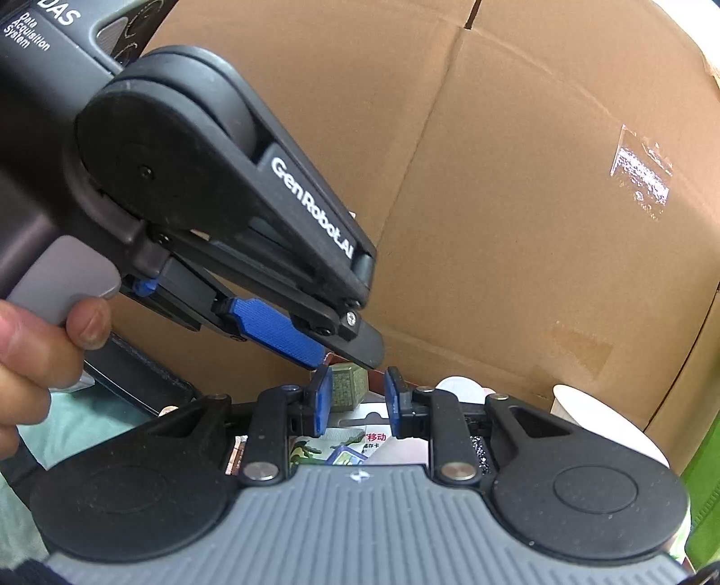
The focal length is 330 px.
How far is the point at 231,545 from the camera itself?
4.0 centimetres

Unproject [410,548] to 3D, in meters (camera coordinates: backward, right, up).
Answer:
(-0.041, 0.007, -0.039)

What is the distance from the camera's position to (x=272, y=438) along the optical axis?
0.07 m

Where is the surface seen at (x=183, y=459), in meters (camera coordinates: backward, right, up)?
(-0.054, -0.035, -0.032)

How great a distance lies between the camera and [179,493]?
0.05 m

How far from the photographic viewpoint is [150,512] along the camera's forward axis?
4.2 cm

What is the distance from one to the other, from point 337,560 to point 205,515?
0.98 inches

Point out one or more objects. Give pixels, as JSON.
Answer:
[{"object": "green cube", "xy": [348, 383]}]

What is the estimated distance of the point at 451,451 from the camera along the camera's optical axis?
0.207 ft

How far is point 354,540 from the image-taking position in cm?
4.3

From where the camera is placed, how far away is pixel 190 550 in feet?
0.12

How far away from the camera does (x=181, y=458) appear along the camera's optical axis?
5.4 centimetres
